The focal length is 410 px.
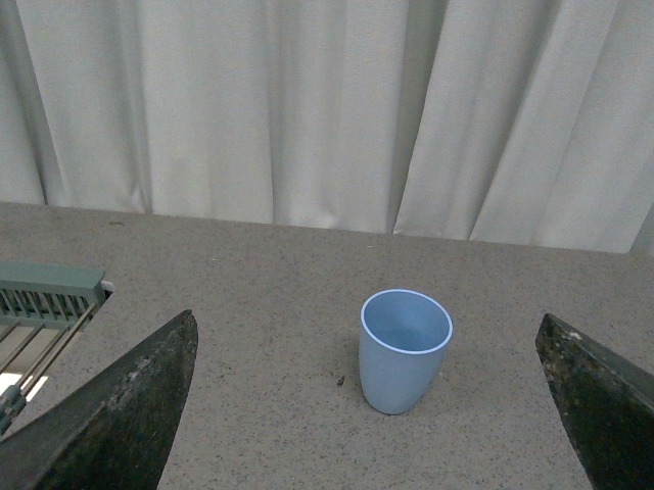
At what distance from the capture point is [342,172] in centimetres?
63.1

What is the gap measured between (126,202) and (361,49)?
1.487 ft

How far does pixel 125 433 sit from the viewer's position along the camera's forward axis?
0.227 ft

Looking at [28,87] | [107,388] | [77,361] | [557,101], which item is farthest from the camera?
[28,87]

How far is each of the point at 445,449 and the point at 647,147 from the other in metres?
0.516

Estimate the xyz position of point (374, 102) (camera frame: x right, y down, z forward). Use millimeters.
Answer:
(67, -207, 565)

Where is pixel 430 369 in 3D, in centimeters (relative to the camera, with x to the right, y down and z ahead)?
(8.7, 9.9, 34.0)

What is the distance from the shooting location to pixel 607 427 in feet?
0.255

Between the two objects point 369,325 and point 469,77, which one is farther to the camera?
point 469,77

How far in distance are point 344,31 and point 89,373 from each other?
0.499m

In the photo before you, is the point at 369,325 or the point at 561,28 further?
the point at 561,28

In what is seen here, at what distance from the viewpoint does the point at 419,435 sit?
0.374 m

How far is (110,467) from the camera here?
0.066 m

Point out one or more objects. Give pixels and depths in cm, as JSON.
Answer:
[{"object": "grey-green slatted rack", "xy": [46, 296], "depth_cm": 50.5}]

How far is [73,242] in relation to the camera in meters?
0.604

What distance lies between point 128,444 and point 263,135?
0.571m

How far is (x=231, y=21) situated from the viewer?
518mm

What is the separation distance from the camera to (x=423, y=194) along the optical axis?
0.638 m
